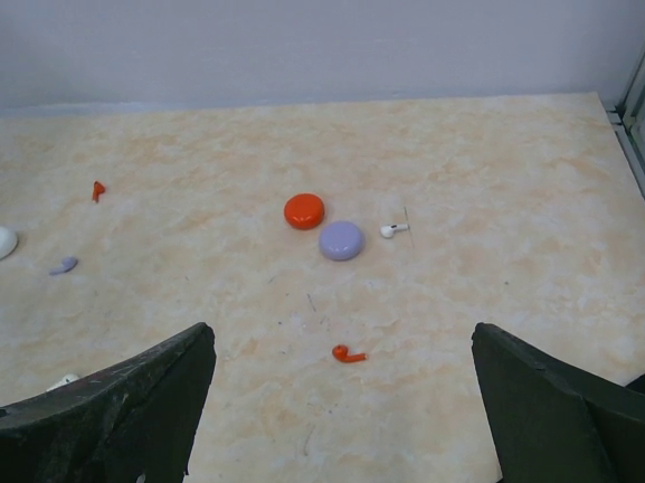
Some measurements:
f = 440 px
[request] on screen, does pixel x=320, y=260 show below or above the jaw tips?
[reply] In the shot, pixel x=320, y=260 is above the jaw tips.
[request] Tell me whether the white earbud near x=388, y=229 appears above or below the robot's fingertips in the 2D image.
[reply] The white earbud near x=388, y=229 appears above the robot's fingertips in the 2D image.
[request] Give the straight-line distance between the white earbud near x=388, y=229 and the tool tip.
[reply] Straight-line range from the fingertips to the white earbud near x=388, y=229: 36.1 centimetres.
